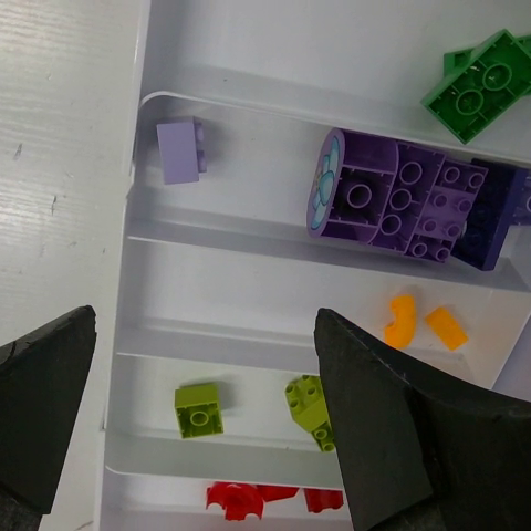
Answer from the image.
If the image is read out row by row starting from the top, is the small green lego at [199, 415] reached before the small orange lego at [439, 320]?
No.
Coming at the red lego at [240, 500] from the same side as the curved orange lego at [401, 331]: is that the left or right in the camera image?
Right.
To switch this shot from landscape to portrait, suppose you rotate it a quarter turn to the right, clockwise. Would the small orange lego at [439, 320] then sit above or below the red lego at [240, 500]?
Below.
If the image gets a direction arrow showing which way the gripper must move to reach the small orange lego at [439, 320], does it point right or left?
Right.
